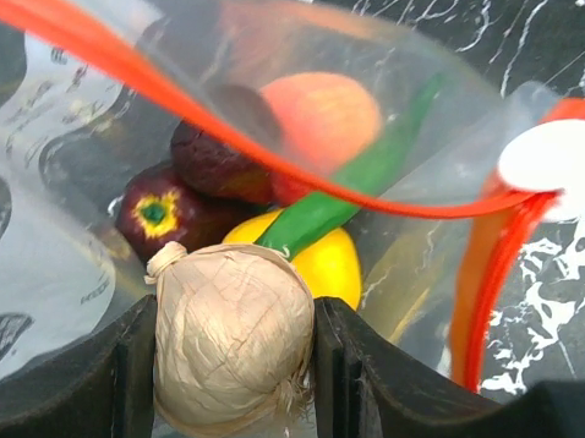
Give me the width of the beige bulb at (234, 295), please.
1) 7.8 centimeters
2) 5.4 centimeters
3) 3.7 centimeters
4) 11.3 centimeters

3

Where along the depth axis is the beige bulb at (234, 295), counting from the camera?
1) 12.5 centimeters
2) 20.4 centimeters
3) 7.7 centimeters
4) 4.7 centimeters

1

